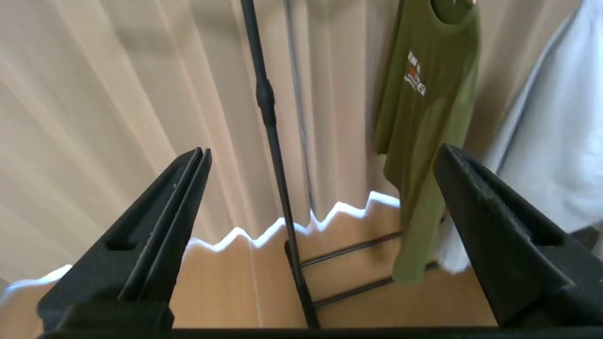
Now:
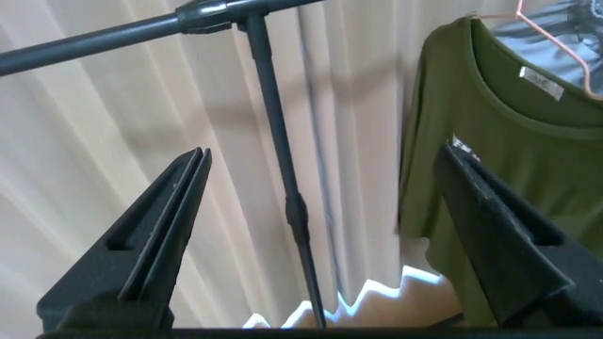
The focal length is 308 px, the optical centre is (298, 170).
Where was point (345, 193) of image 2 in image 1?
[317, 109]
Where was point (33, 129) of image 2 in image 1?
[34, 18]
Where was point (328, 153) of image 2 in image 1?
[302, 68]
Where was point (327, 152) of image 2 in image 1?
[301, 66]
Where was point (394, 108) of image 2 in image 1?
[361, 26]
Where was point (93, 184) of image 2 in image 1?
[90, 80]
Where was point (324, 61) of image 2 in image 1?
out of view
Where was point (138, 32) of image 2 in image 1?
out of view
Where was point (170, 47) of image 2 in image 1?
out of view
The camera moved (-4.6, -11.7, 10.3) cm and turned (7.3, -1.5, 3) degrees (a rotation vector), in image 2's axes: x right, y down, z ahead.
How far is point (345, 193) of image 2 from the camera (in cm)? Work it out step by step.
Match in image 1: (317, 109)
Lens distortion: small
Corrected for the turn = (317, 109) rotated by (-7.3, 1.5, -3) degrees = (323, 148)
Parallax in y = 148 - 193 = -45 px
Pixels from centre = 148 - 170 = -22 px
Depth = (focal length · move down - pixels from centre · move ahead) / parallax = (308 · (-11.7) - (-22) · 10.3) / (-45) = (-3603.6 - (-226.6)) / (-45) = -3377 / (-45) = 75.0 cm
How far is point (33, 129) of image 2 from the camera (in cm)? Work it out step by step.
Match in image 1: (34, 18)
Lens distortion: small
Corrected for the turn = (34, 18) rotated by (-7.3, 1.5, -3) degrees = (54, 79)
Parallax in y = 79 - 129 = -50 px
Pixels from centre = 79 - 170 = -91 px
Depth = (focal length · move down - pixels from centre · move ahead) / parallax = (308 · (-11.7) - (-91) · 10.3) / (-50) = (-3603.6 - (-937.3)) / (-50) = -2666.3 / (-50) = 53.3 cm
